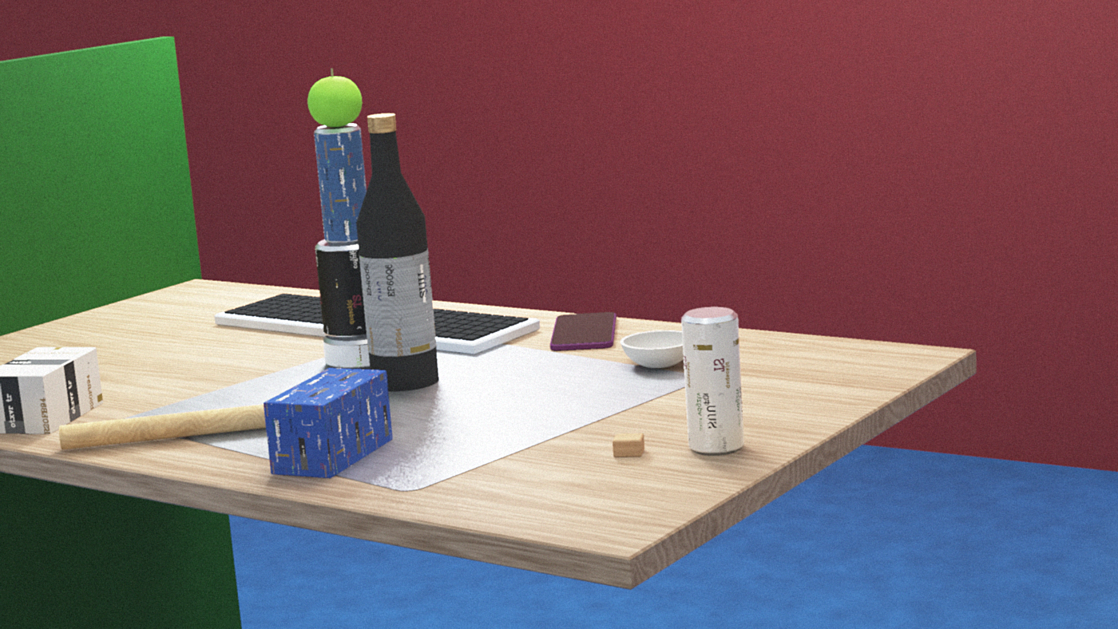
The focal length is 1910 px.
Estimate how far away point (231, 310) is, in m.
2.497
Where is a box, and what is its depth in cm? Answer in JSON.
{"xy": [48, 389], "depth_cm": 203.5}
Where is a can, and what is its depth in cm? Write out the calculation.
Pixel: (712, 381)
Opposite edges: (709, 307), (716, 455)
Apparent size = √((716 - 709)² + (455 - 307)²) = 148 px
True size ≈ 14.0 cm
Distance from the camera = focal length · true size / apparent size = 1910 · 14.0 / 148 = 180.7 cm
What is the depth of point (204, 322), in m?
2.517
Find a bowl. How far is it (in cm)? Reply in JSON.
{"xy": [654, 348], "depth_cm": 210.0}
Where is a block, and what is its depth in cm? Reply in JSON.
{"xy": [628, 445], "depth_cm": 181.5}
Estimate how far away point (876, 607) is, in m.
3.445
